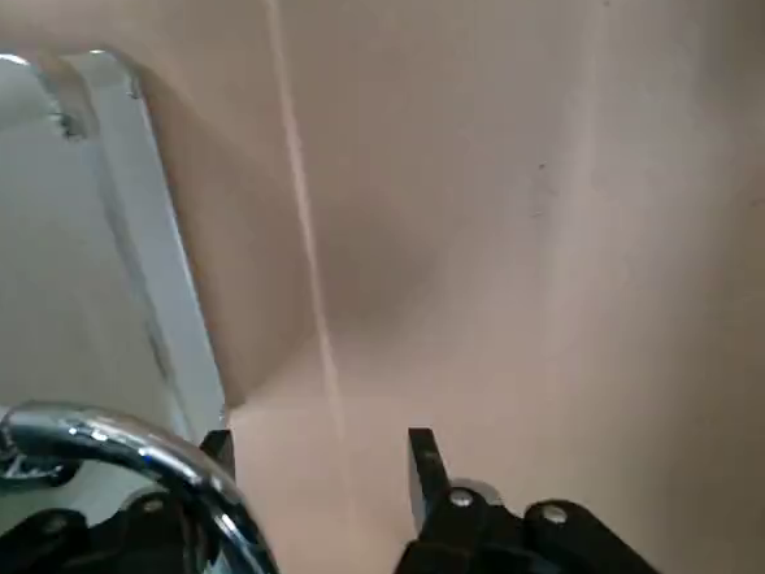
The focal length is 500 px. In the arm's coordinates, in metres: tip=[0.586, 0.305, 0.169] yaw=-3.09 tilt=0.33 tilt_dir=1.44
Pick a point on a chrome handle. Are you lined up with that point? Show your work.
Chrome handle: at (61, 431)
Spot straight below the gripper: (354, 244)
Offset right in the picture ~ -0.050 m
Offset up in the picture ~ 0.041 m (measured parallel to the ground, though from here the point appears below the landing spot)
Picture right, in the arm's axes = (cos(yaw), sin(yaw)) = (cos(-3.09), sin(-3.09)) = (-0.999, -0.052)
Picture up, in the arm's axes = (-sin(yaw), cos(yaw)) = (0.052, -0.999)
Move = offset right * picture right + offset up * picture up = -0.050 * (-0.999, -0.052) + 0.041 * (0.052, -0.999) = (0.052, -0.038) m
Target = tip + move = (0.586, 0.305) + (0.052, -0.038) = (0.638, 0.267) m
Length of the move = sqrt(0.052**2 + (-0.038)**2) = 0.064 m
Lined up (within 0.02 m)? 0.064 >= 0.02, so no
